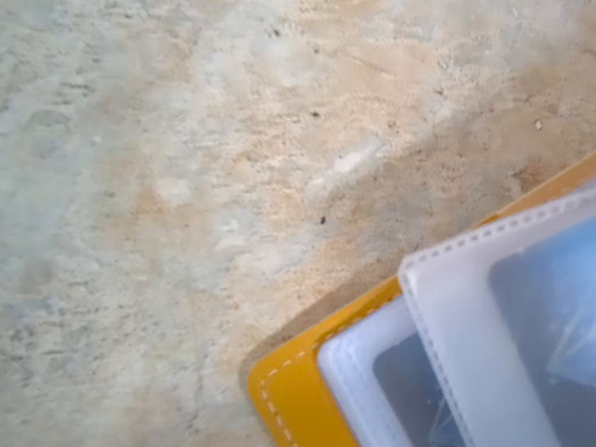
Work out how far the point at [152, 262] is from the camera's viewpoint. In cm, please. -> 10.5 cm.
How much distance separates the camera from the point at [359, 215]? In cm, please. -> 10.7 cm.
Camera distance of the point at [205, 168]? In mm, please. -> 109 mm.
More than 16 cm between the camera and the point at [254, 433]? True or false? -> False.
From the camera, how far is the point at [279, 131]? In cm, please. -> 11.0 cm.
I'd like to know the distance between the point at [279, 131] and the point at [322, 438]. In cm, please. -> 5.9 cm.
